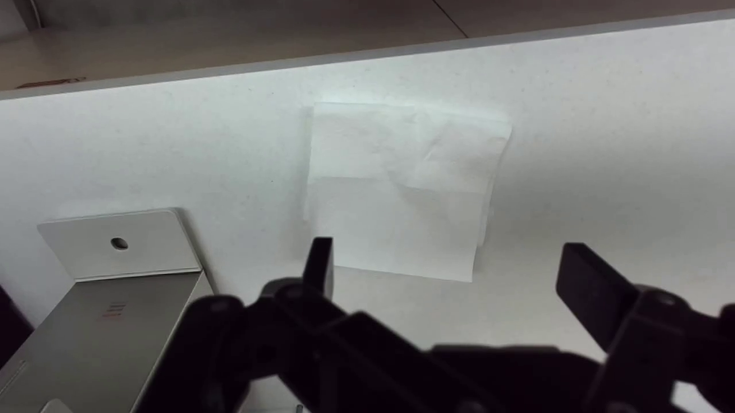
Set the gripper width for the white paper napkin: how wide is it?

22.0 cm

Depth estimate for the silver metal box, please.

56.7 cm

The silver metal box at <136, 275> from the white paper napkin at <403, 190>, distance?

37.7 cm

